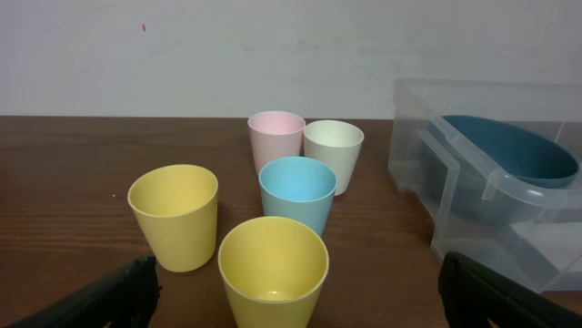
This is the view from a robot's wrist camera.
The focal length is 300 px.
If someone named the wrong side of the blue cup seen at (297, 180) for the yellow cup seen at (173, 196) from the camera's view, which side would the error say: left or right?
right
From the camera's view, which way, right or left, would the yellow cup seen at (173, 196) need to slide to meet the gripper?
right
